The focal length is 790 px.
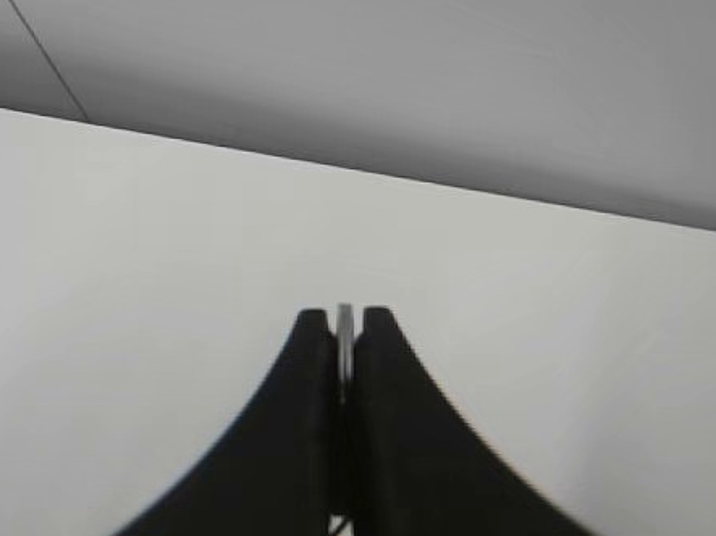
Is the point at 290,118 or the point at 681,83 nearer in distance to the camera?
the point at 681,83

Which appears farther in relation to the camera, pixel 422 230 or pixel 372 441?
pixel 422 230

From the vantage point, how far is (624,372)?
32.5cm

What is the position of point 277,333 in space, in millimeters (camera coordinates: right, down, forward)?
(-36, 29, 358)

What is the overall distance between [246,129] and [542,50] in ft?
0.68

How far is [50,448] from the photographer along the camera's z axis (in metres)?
0.35

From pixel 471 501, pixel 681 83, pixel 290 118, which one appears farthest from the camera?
pixel 290 118

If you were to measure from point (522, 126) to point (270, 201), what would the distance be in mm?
130

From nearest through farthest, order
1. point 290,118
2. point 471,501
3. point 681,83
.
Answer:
point 471,501 < point 681,83 < point 290,118

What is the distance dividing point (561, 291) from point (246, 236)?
0.15 metres

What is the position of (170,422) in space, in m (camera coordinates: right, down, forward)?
(-0.080, 0.065, 0.344)

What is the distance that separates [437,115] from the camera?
1.293 feet

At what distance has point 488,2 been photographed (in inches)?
12.32

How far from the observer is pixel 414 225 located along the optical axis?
1.240ft

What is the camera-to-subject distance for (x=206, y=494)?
2.91 inches

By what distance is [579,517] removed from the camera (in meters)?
0.30

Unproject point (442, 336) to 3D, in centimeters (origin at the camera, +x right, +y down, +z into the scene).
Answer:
(3.6, 2.9, 34.4)

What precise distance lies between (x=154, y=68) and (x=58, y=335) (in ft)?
0.55

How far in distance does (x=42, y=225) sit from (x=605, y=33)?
0.29 meters

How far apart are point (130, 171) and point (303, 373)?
351 mm

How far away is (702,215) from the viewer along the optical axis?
389 millimetres

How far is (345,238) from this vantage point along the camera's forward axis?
38.0 cm

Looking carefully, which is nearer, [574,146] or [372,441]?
[372,441]
